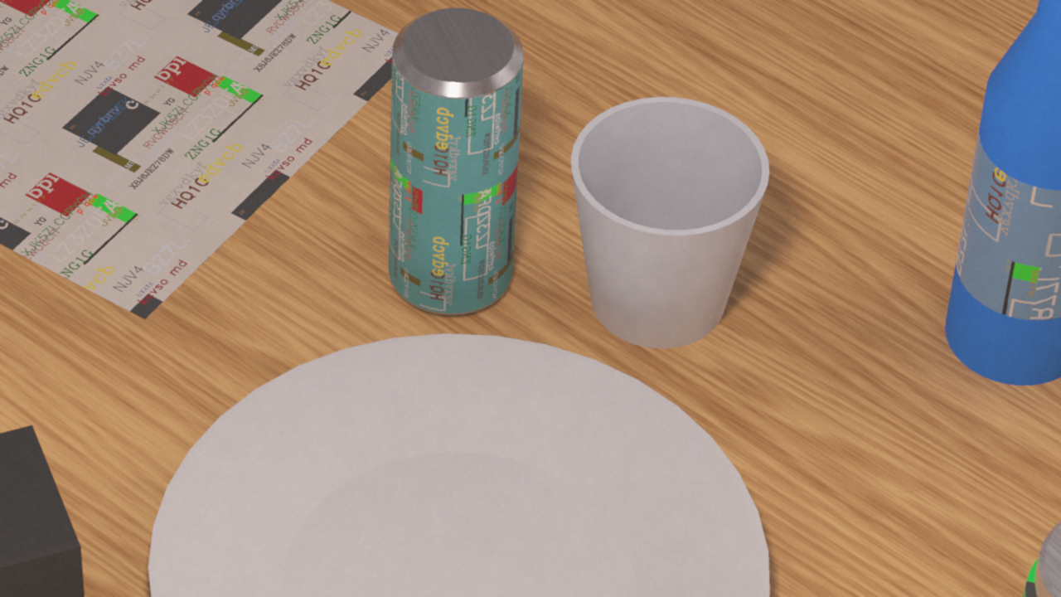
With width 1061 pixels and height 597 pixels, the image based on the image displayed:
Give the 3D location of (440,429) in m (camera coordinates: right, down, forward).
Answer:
(-0.037, 0.053, 1.523)

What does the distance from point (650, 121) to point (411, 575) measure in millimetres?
227

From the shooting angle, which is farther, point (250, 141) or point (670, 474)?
point (250, 141)

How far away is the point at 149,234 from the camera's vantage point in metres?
1.604

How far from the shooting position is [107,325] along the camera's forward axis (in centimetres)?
156.6

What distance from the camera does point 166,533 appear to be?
1463 mm

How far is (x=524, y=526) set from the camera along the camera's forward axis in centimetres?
149.3

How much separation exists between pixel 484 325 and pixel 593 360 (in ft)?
0.201

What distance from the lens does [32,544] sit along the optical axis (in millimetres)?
1416

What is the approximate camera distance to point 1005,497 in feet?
4.983

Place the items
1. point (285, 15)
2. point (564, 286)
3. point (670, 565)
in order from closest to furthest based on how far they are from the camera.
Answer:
point (670, 565) → point (564, 286) → point (285, 15)

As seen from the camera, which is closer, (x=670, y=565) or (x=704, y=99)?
(x=670, y=565)

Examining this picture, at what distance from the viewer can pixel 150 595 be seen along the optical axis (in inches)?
57.70

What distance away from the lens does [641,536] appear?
1.488 m

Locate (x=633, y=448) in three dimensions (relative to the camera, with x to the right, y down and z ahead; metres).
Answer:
(0.042, 0.061, 1.512)

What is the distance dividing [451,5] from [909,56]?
0.212 meters

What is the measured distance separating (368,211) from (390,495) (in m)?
0.167
